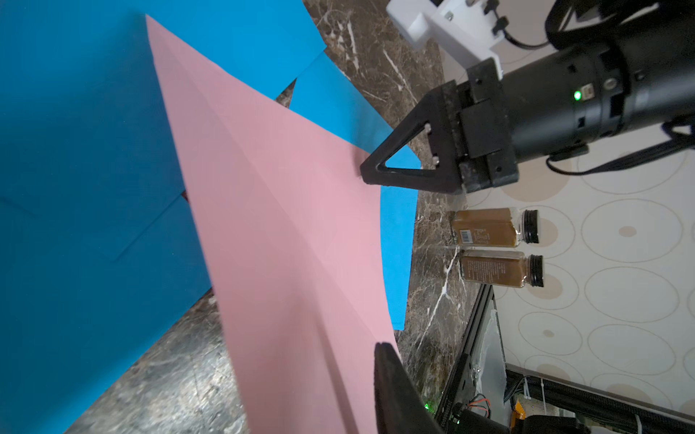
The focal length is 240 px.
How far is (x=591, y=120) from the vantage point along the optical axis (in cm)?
12.9

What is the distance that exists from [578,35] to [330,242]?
195 millimetres

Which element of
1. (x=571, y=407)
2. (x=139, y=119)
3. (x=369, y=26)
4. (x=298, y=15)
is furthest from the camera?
(x=571, y=407)

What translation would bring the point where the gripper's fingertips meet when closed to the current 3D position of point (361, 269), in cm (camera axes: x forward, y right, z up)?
(10.8, 1.4, 0.9)

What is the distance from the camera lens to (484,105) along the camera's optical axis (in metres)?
0.132

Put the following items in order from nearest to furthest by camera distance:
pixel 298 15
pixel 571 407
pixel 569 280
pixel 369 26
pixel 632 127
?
pixel 632 127, pixel 298 15, pixel 369 26, pixel 569 280, pixel 571 407

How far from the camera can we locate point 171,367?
4.34 inches

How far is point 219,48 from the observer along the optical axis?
13.2 centimetres

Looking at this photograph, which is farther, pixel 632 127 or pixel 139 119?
pixel 632 127

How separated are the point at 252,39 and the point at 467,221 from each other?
33.9 centimetres

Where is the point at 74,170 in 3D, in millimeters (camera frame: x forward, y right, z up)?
(91, -101, 16)

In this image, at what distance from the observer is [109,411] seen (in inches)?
3.73

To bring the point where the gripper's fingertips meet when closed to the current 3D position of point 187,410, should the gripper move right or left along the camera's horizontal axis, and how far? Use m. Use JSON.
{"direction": "left", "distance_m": 0.074}

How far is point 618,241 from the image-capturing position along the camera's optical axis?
39.3cm

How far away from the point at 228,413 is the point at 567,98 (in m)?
0.237

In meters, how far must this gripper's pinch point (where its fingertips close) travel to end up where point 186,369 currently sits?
0.079

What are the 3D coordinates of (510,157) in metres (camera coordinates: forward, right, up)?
(0.134, 0.092, 0.031)

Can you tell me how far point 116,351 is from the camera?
0.097 meters

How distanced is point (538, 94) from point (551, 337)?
0.591 m

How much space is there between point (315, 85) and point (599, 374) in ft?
2.395

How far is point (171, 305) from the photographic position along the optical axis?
111 millimetres

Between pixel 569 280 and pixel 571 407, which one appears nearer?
pixel 569 280

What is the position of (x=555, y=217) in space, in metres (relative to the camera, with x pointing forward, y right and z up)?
(0.432, 0.375, 0.000)

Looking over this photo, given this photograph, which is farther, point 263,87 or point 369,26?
point 369,26

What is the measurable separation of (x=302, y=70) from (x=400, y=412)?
18.9cm

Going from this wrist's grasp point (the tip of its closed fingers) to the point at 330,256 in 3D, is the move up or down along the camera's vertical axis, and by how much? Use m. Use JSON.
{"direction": "up", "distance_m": 0.023}

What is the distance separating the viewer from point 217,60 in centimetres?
13.1
